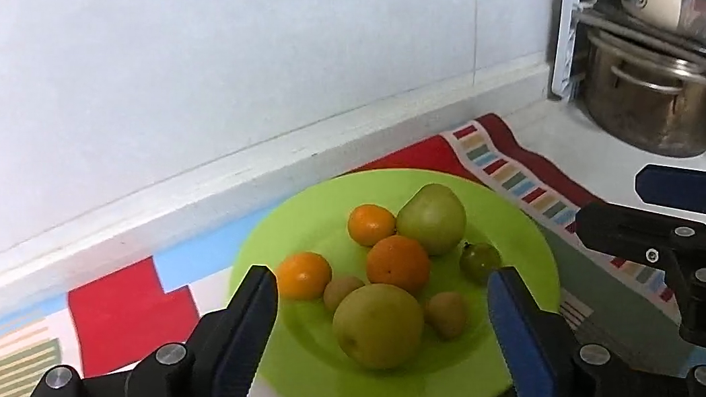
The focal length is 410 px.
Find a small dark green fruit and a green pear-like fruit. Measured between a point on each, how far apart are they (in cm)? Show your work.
Small dark green fruit: pixel (479, 261), depth ~ 26.2 cm
Green pear-like fruit: pixel (432, 226), depth ~ 27.4 cm
Offset across the image ~ 3.8 cm
Depth offset = 27.4 - 26.2 = 1.2 cm
Distance = sqrt(offset across the image**2 + depth offset**2) = sqrt(3.8**2 + 1.2**2) = 4.0 cm
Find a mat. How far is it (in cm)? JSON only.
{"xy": [131, 310], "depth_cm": 25.4}
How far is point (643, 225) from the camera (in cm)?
11.9
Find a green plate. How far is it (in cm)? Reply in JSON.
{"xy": [320, 374], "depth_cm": 21.2}
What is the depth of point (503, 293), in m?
0.105
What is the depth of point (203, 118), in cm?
29.2
